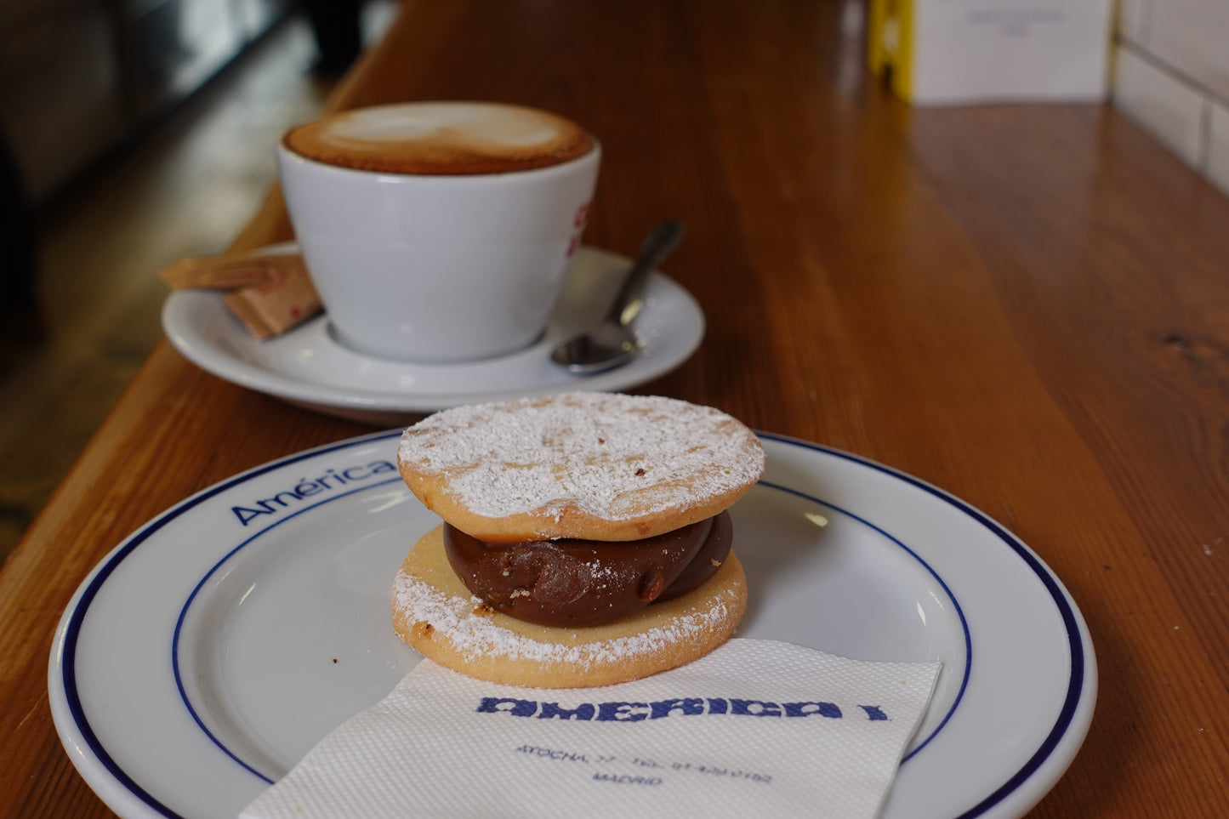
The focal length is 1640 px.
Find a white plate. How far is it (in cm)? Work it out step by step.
Position in the image: (322, 639)
Opposite edges: (57, 639), (1082, 623)
Size in pixels = √((1082 − 57)² + (639 − 623)²) = 1025 px
Actual size ≈ 20.2 cm
Depth = focal length × actual size / size in pixels = 1640 × 20.2 / 1025 = 32.3 cm
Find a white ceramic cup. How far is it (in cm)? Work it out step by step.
Position in the image: (438, 251)
Opposite edges: (303, 251), (573, 253)
Size in pixels = √((573 − 303)² + (253 − 251)²) = 270 px
Actual size ≈ 7.1 cm
Depth = focal length × actual size / size in pixels = 1640 × 7.1 / 270 = 43.1 cm
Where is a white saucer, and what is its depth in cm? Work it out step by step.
Position in the image: (431, 383)
Opposite edges: (192, 361), (701, 336)
Size in pixels = √((701 − 192)² + (361 − 336)²) = 510 px
Actual size ≈ 13.8 cm
Depth = focal length × actual size / size in pixels = 1640 × 13.8 / 510 = 44.4 cm
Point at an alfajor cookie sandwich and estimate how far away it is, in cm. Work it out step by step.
Position in the image: (573, 537)
Opposite edges: (400, 573), (761, 474)
Size in pixels = √((761 − 400)² + (573 − 474)²) = 374 px
Actual size ≈ 7.4 cm
Depth = focal length × actual size / size in pixels = 1640 × 7.4 / 374 = 32.4 cm
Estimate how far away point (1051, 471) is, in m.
0.399
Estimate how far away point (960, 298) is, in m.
0.513
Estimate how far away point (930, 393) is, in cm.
44.6
